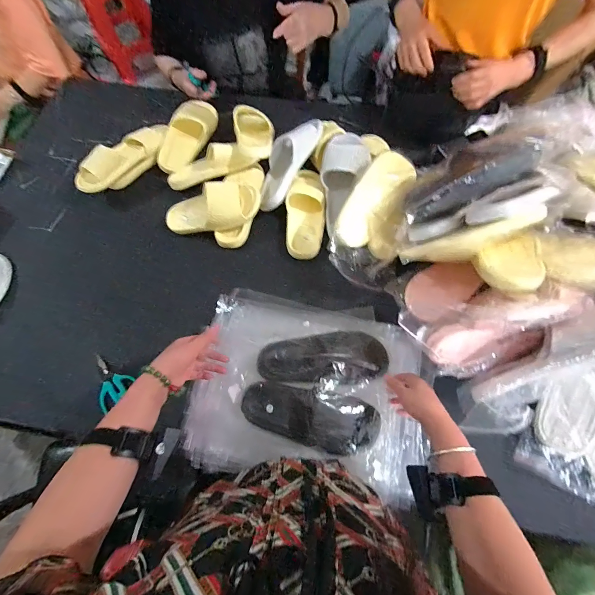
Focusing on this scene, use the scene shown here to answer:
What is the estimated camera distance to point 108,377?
2.108 ft

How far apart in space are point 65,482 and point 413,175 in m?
0.797

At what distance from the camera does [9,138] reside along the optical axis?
1008 mm

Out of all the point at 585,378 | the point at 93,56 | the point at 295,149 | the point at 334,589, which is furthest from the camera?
the point at 93,56

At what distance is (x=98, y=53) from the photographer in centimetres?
128.3

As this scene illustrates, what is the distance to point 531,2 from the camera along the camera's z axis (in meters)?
0.601

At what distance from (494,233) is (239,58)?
956 mm

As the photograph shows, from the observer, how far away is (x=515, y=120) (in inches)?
30.38

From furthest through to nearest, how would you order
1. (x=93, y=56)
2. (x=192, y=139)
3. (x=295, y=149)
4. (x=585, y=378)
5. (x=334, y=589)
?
1. (x=93, y=56)
2. (x=192, y=139)
3. (x=295, y=149)
4. (x=585, y=378)
5. (x=334, y=589)

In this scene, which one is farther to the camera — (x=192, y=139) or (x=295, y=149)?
(x=192, y=139)

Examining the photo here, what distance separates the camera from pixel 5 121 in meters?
1.017

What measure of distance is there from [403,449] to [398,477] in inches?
1.86

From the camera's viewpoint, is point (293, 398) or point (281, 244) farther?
point (281, 244)

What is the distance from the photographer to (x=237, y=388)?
612mm

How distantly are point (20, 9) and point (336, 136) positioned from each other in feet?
3.524

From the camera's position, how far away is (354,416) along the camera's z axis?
548 mm

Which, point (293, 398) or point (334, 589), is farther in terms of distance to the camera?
point (293, 398)

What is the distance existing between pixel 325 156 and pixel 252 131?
0.668 ft

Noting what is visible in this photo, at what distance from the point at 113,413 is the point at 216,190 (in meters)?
0.490

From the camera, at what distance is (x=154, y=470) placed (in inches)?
16.07

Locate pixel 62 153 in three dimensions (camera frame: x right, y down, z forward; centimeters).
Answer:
(-66.8, -41.1, 85.6)

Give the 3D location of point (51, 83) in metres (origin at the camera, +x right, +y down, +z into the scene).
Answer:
(-0.883, -0.770, 1.080)

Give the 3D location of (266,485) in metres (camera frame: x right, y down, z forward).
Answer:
(-0.036, 0.218, 0.348)
